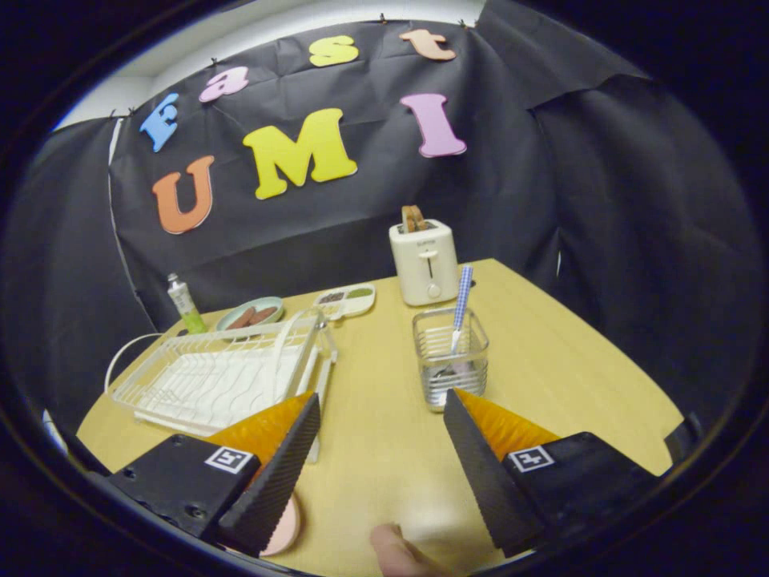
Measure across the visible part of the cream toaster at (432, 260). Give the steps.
Physical size ≈ 12.1 cm
Endpoints: (396, 267), (456, 256)
Size in the image = √((456 − 396)² + (267 − 256)²) = 61 px
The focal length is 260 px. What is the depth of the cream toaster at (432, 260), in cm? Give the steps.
Distance = focal length × physical size ÷ size in the image = 260 × 12.1 ÷ 61 = 51.6 cm
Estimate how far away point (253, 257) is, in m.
0.794
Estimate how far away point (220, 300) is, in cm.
83.1
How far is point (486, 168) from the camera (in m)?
0.720
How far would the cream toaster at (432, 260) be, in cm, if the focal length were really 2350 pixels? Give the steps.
Distance = focal length × physical size ÷ size in the image = 2350 × 12.1 ÷ 61 = 466.1 cm
